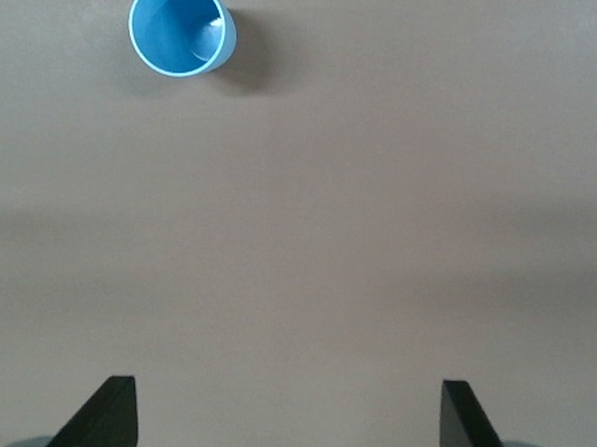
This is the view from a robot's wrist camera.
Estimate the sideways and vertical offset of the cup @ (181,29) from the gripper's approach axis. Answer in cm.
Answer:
Move the gripper 12.7 centimetres to the left and 18.5 centimetres up.
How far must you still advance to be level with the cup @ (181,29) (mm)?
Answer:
Around 365 millimetres to go.
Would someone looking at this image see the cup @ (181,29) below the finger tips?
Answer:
No.
